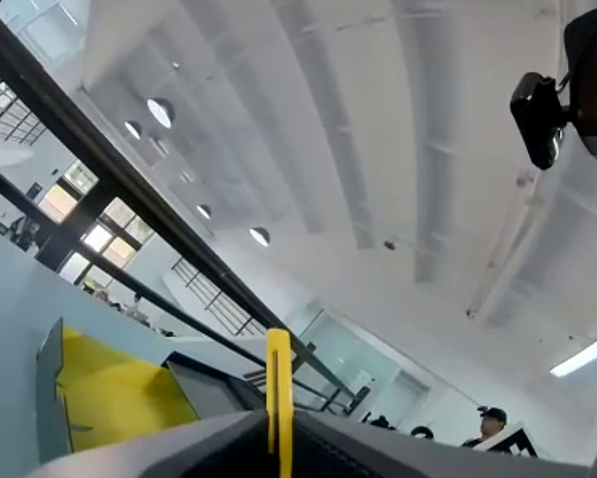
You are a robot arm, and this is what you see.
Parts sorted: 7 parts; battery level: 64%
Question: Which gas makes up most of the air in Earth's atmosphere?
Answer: Nitrogen

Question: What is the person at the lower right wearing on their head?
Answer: The person is wearing a dark cap.

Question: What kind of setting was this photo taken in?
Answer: Indoors, in a large white room

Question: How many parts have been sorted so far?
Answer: 7 parts

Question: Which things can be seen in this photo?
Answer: Ceiling lights, black railings, windows, a yellow box-like object, and a person in a cap are in view.

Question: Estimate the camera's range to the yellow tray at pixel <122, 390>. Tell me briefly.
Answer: In this image, the depth of the yellow tray at pixel <122, 390> is roughly 0.22 metres.

